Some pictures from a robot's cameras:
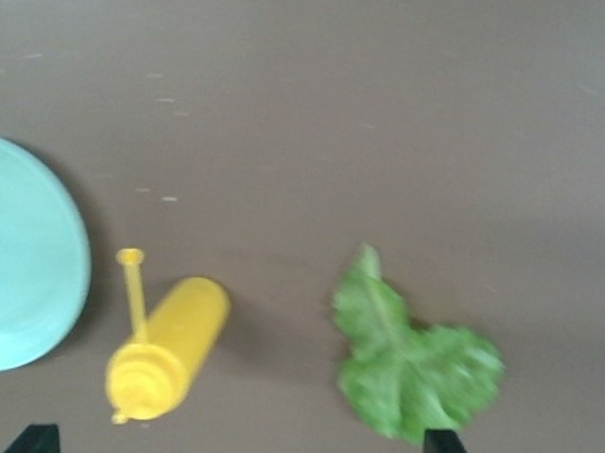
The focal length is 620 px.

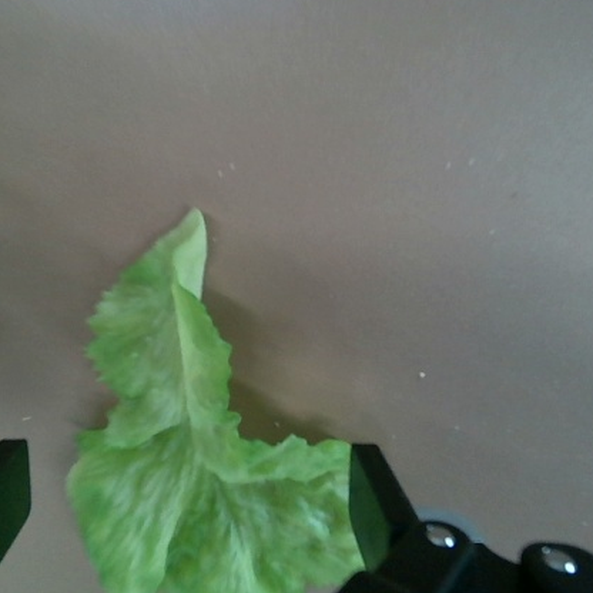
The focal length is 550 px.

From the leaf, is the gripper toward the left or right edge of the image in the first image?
left
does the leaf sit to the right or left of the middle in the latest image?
left
